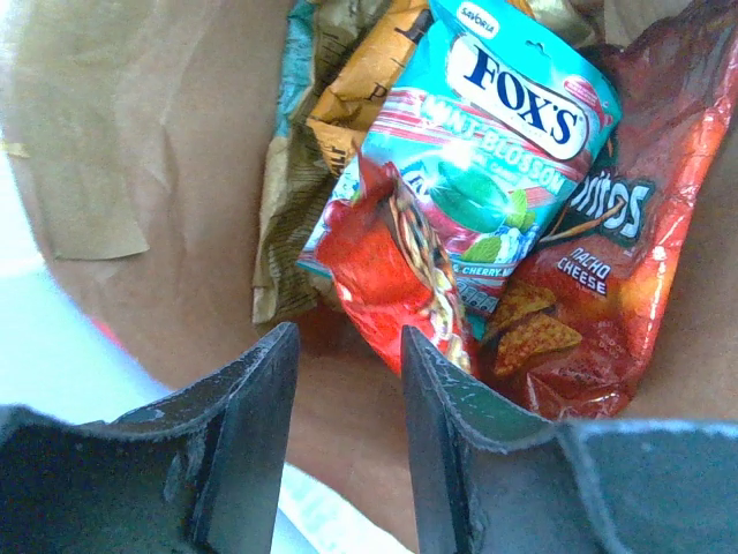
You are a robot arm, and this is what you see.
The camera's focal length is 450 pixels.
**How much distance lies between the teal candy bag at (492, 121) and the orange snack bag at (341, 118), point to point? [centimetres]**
About 8.4cm.

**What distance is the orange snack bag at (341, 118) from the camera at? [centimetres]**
About 25.9cm.

